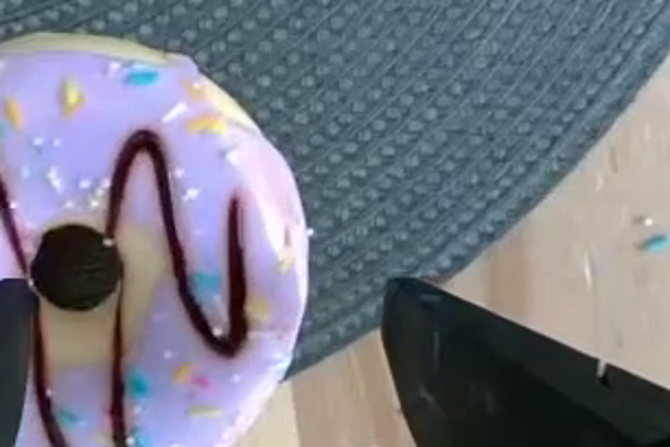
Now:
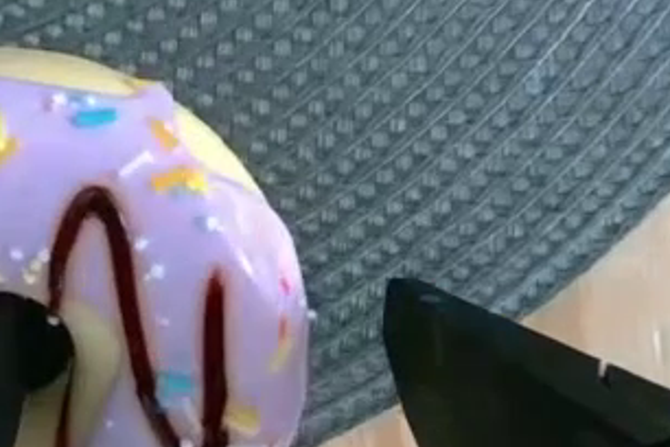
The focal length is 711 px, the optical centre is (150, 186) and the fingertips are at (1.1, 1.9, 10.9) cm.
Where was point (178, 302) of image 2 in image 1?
[208, 217]
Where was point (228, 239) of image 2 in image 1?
[245, 169]
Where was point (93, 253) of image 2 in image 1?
[143, 181]
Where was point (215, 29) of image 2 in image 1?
[226, 20]
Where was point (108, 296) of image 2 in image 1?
[154, 214]
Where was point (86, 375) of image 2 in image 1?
[135, 280]
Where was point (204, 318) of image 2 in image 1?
[228, 231]
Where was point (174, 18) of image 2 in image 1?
[193, 12]
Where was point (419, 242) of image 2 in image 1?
[394, 189]
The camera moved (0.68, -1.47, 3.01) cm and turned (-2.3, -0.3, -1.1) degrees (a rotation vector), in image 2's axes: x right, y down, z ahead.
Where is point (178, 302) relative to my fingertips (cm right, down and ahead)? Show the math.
In image 1: (208, 217)
Lens distortion: small
Corrected for the turn = (208, 217) rotated by (2.3, 0.3, 1.1) degrees = (211, 190)
Parallax in y = 190 - 302 = -112 px
Pixels from centre = 190 - 186 = 4 px
Depth = (focal length * move down - pixels from centre * move ahead) / parallax = (711 * (-1.47) - 4 * 3.01) / (-112) = (-1045.17 - 12.04) / (-112) = -1057.21 / (-112) = 9.4 cm
Right of the camera = (x - centre x) * depth / focal length = (178 - 150) * 9.4 / 711 = 0.4 cm
Down from the camera = (y - centre y) * depth / focal length = (302 - 186) * 9.4 / 711 = 1.5 cm
Offset = (right, down, depth) - fingertips = (0.4, 1.5, 9.4) - (1.1, 1.9, 10.9) = (-0.7, -0.4, -1.5) cm
Between the fingers? yes
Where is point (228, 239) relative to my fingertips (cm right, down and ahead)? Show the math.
In image 1: (245, 169)
Lens distortion: small
Corrected for the turn = (245, 169) rotated by (2.3, 0.3, 1.1) degrees = (250, 142)
Parallax in y = 142 - 239 = -97 px
Pixels from centre = 142 - 186 = -44 px
Depth = (focal length * move down - pixels from centre * move ahead) / parallax = (711 * (-1.47) - (-44) * 3.01) / (-97) = (-1045.17 - (-132.44)) / (-97) = -912.73 / (-97) = 9.4 cm
Right of the camera = (x - centre x) * depth / focal length = (228 - 150) * 9.4 / 711 = 1.0 cm
Down from the camera = (y - centre y) * depth / focal length = (239 - 186) * 9.4 / 711 = 0.7 cm
Offset = (right, down, depth) - fingertips = (1.0, 0.7, 9.4) - (1.1, 1.9, 10.9) = (-0.1, -1.2, -1.5) cm
Between the fingers? maybe
